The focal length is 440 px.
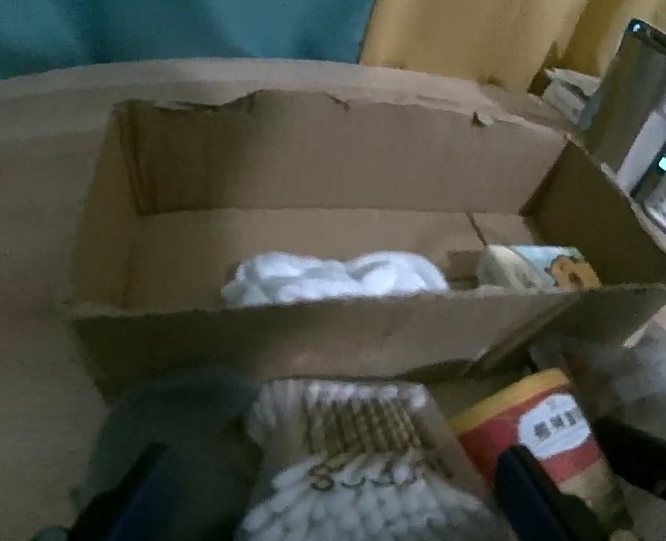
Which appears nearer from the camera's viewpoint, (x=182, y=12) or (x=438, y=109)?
(x=438, y=109)

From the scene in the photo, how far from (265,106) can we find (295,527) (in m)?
0.179

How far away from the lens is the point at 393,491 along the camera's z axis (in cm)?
9.9

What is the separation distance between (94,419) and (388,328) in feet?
0.382

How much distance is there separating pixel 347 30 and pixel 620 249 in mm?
362

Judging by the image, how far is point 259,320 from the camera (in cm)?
11.2

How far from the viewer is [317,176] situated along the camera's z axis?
22.9cm

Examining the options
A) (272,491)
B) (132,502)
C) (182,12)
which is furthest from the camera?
(182,12)

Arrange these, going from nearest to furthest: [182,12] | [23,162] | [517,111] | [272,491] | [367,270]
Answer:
[272,491] < [367,270] < [23,162] < [182,12] < [517,111]

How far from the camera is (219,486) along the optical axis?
0.101m

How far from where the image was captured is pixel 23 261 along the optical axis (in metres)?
0.190

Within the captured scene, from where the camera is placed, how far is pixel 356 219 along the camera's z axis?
23.9 cm

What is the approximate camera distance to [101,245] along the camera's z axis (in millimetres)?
146

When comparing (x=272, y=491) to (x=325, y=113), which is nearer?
(x=272, y=491)

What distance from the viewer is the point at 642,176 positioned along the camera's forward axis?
1.124ft

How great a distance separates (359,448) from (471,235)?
0.171 metres

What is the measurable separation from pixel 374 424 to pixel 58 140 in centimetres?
30.4

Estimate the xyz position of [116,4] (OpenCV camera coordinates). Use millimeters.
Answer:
(-210, -275, 338)

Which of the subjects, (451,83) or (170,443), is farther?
(451,83)

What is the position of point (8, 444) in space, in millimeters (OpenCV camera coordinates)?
(-128, 62, 127)

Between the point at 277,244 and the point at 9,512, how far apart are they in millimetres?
171

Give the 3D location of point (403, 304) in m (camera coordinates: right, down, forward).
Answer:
(0.019, 0.009, 0.119)

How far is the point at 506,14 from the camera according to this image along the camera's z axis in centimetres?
41.2
